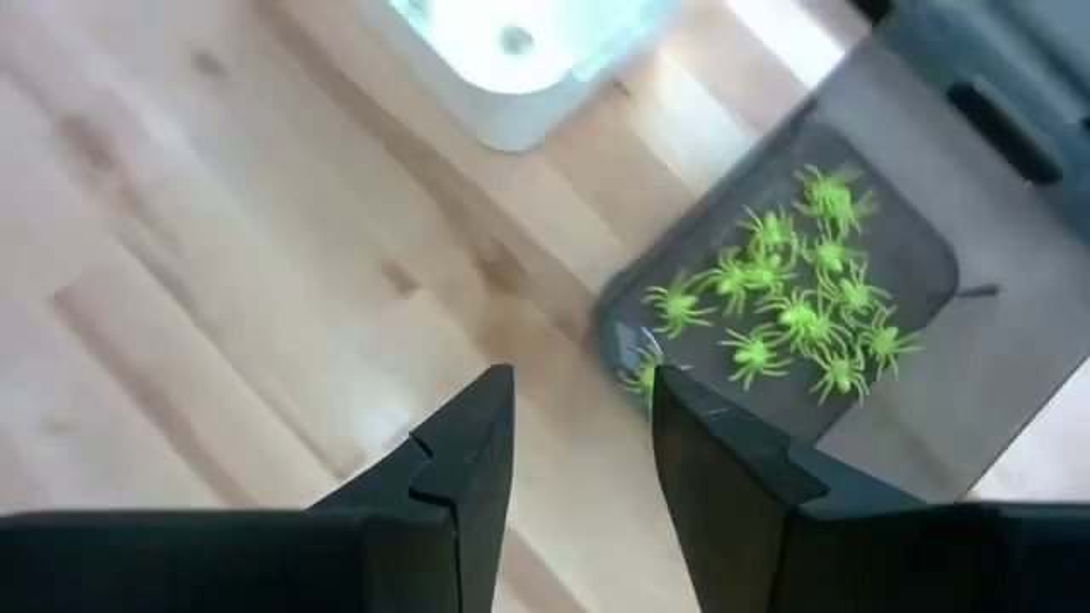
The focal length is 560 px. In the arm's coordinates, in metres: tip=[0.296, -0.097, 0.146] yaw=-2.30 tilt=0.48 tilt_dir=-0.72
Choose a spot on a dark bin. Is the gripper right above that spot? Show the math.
Dark bin: pixel (886, 256)
Where the gripper would land: (566, 383)
Error right in the image ≈ 0.162 m
Error up in the image ≈ 0.064 m
Image right, in the arm's axes = (cos(yaw), sin(yaw)) = (cos(-2.30), sin(-2.30)) = (-0.666, -0.746)
Image up, in the arm's axes = (-sin(yaw), cos(yaw)) = (0.746, -0.666)
Move = error right × image right + error up × image up = 0.162 × (-0.666, -0.746) + 0.064 × (0.746, -0.666) = (-0.060, -0.163) m
Target = tip + move = (0.296, -0.097) + (-0.060, -0.163) = (0.236, -0.260) m
Distance to move = √((-0.060)² + (-0.163)²) = 0.174 m
Lined up (within 0.02 m)? 0.174 ≥ 0.02, so no
